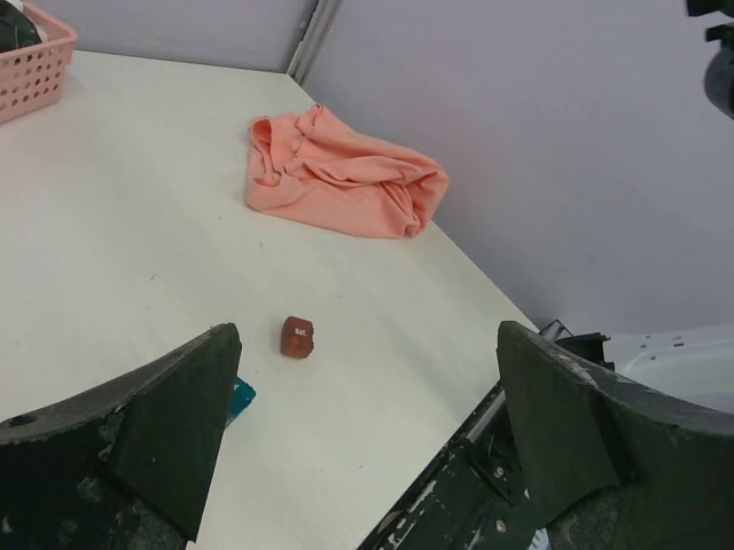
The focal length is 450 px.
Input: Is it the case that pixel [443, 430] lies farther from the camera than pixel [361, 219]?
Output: No.
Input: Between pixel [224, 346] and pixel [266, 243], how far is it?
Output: That's roughly 424 mm.
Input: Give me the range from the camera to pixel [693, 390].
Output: Pixel [693, 390] sits about 402 mm away.
